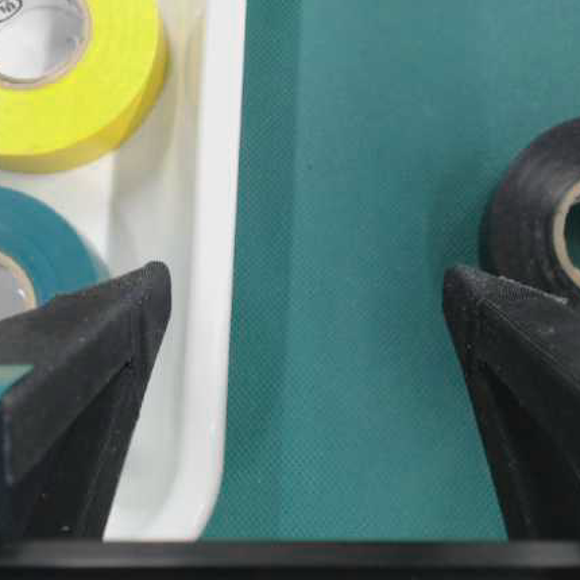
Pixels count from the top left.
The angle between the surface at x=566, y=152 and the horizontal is 2°.
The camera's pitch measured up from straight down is 10°.
